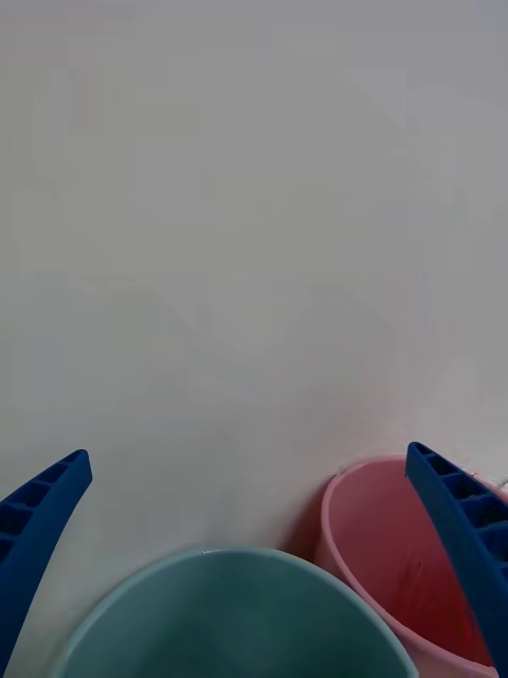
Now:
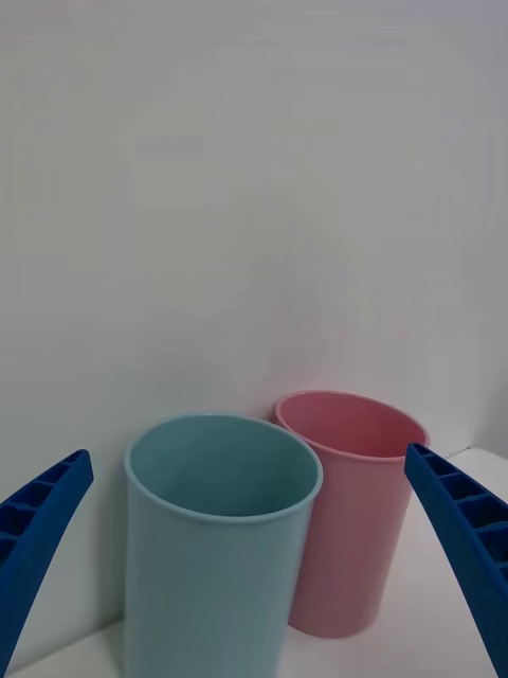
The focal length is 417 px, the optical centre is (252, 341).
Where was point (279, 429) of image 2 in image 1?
[334, 583]
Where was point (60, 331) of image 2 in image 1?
out of view
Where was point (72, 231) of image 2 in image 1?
out of view
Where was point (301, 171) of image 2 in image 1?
[381, 88]
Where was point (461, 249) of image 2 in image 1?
out of view
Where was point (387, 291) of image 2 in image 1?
[481, 295]
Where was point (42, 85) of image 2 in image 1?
out of view
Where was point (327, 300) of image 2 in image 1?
[401, 322]
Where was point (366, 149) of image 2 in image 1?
[492, 48]
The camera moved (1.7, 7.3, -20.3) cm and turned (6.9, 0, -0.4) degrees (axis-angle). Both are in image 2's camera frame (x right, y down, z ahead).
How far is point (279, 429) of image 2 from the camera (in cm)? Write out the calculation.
Match in image 1: (334, 583)
Lens distortion: small
With the camera's turn undone = (334, 583) rotated by (-6.9, 0, 0.4) degrees = (339, 656)
Shift in y = 656 - 429 = 227 px
Pixels from centre = 656 - 341 = 315 px
Depth = (focal length × move down - pixels from centre × move ahead) / shift = (417 × 7.3 - 315 × (-20.3)) / 227 = (3044.1 - (-6394.5)) / 227 = 9438.6 / 227 = 41.6 cm
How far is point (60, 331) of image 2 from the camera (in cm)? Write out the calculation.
Match in image 1: out of view, so can't triangulate
Depth by eye ≈ 33.0 cm
